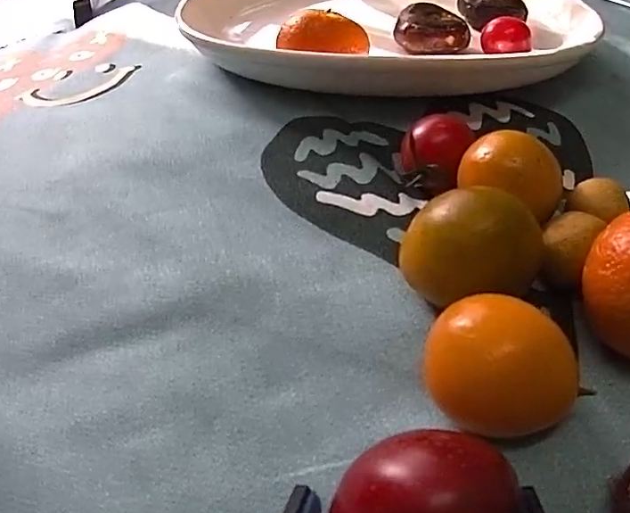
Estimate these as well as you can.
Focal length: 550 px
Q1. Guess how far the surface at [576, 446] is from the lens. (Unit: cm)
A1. 12.5 cm

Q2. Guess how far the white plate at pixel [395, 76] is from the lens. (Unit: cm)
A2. 22.6 cm

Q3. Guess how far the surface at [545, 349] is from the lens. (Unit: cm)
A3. 11.8 cm

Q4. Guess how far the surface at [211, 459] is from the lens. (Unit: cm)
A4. 13.3 cm

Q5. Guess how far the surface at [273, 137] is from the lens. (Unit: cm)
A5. 24.1 cm

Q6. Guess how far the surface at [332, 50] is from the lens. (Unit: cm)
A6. 24.1 cm

